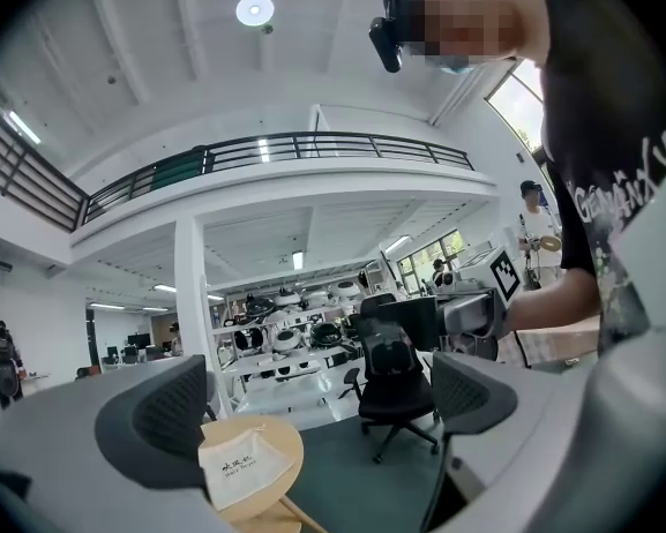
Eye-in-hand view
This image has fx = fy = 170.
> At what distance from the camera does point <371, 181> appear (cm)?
Roughly 202.7 centimeters.
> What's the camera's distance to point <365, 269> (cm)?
Looks like 244.6 centimeters.
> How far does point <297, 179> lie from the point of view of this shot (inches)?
Point <297, 179> sits about 71.8 inches away.
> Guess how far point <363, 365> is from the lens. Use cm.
That's 197.8 centimeters.
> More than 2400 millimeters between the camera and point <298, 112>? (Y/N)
Y
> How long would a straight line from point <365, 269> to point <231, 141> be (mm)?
Just about 2714 millimeters.
